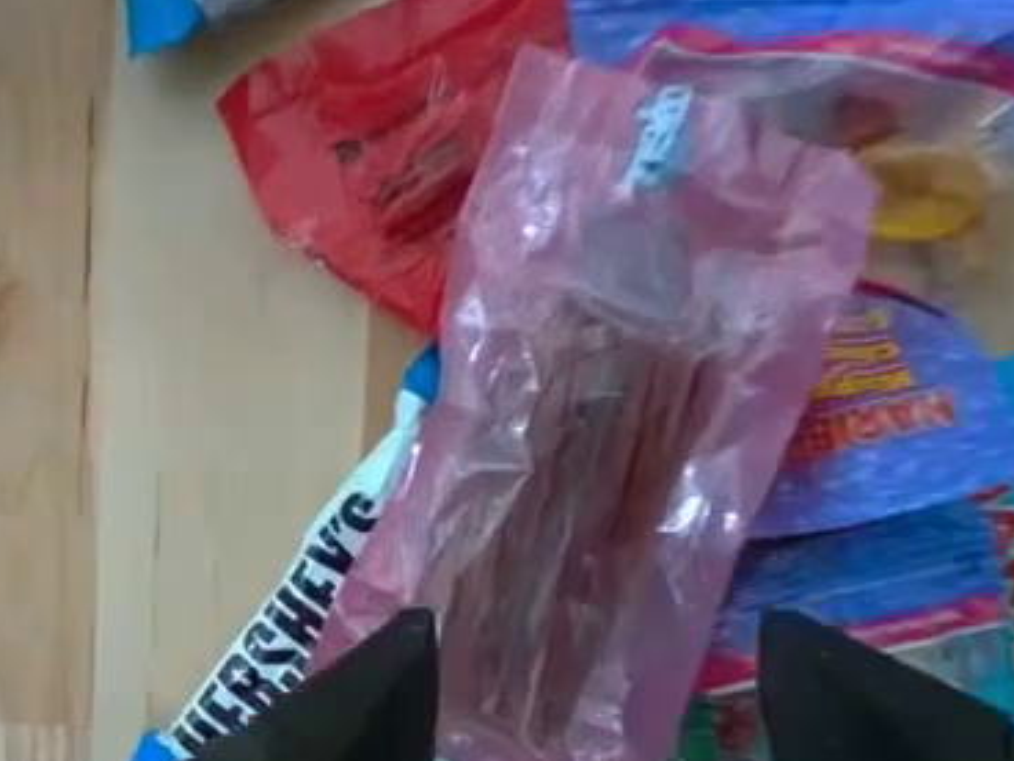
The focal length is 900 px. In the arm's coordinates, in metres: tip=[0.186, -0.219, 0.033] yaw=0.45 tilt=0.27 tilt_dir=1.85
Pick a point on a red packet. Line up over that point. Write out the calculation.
Red packet: at (362, 136)
Going straight down, the gripper lands at: (584, 613)
Error right in the picture ~ -0.032 m
Error up in the picture ~ 0.071 m
Picture right, in the arm's axes = (cos(yaw), sin(yaw)) = (cos(0.45), sin(0.45)) = (0.900, 0.435)
Picture up, in the arm's axes = (-sin(yaw), cos(yaw)) = (-0.435, 0.900)
Move = error right * picture right + error up * picture up = -0.032 * (0.900, 0.435) + 0.071 * (-0.435, 0.900) = (-0.060, 0.050) m
New position = tip + move = (0.186, -0.219) + (-0.060, 0.050) = (0.126, -0.169) m
Distance to move = sqrt((-0.060)**2 + 0.050**2) = 0.078 m
Lined up already (within 0.02 m)? 0.078 >= 0.02, so no
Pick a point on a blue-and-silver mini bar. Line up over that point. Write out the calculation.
Blue-and-silver mini bar: at (279, 649)
Going straight down, the gripper lands at: (584, 613)
Error right in the picture ~ -0.046 m
Error up in the picture ~ -0.009 m
Picture right, in the arm's axes = (cos(yaw), sin(yaw)) = (cos(0.45), sin(0.45)) = (0.900, 0.435)
Picture up, in the arm's axes = (-sin(yaw), cos(yaw)) = (-0.435, 0.900)
Move = error right * picture right + error up * picture up = -0.046 * (0.900, 0.435) + (-0.009) * (-0.435, 0.900) = (-0.037, -0.028) m
New position = tip + move = (0.186, -0.219) + (-0.037, -0.028) = (0.149, -0.247) m
Distance to move = sqrt((-0.037)**2 + (-0.028)**2) = 0.046 m
Lined up already (within 0.02 m)? 0.046 >= 0.02, so no
